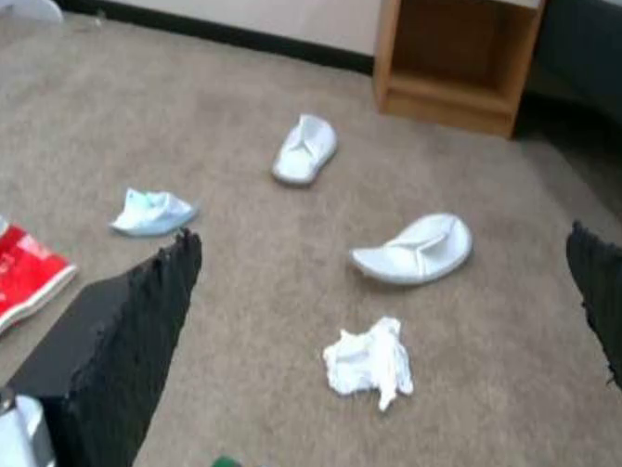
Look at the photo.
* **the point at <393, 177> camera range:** 39 inches.
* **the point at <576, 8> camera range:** 41 inches.
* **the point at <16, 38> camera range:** 51 inches.
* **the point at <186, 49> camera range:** 58 inches.
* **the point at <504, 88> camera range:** 52 inches.
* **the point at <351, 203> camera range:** 35 inches.
